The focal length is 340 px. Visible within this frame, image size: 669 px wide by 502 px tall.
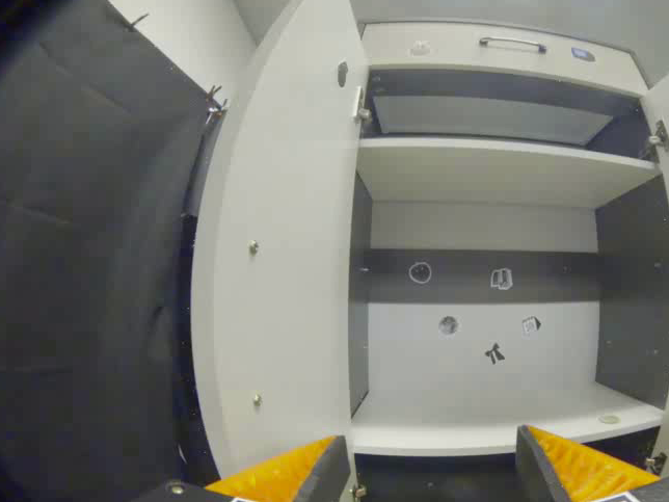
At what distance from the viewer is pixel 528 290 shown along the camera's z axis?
622 mm

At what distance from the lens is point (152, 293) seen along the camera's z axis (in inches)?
34.74

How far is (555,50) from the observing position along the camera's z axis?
41.9 centimetres

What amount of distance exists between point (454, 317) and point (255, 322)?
0.559 meters

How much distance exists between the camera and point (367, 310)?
27.18 inches

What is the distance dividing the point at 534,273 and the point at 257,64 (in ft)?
2.241

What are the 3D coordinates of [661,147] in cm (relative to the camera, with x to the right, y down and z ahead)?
(53.6, -22.7, 33.3)

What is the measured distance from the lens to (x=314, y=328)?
313mm

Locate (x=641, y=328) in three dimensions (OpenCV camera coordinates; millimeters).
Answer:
(545, 159, 392)

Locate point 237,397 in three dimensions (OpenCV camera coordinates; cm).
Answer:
(-6.1, 9.2, 16.9)

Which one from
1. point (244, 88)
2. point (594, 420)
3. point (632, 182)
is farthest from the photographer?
point (632, 182)

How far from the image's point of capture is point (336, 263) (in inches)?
15.48

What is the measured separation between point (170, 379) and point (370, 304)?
67.9cm

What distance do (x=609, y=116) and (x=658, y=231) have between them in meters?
0.316

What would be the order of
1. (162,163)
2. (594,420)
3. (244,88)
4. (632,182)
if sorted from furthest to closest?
1. (162,163)
2. (632,182)
3. (594,420)
4. (244,88)

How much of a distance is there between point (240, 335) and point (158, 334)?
0.860 meters

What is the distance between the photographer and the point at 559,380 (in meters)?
0.572

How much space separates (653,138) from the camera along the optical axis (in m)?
0.343

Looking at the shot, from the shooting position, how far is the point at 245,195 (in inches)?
7.67

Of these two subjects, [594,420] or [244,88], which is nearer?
[244,88]

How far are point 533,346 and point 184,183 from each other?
46.46 inches

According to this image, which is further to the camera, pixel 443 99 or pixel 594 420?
pixel 443 99

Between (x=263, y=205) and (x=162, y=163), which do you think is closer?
(x=263, y=205)
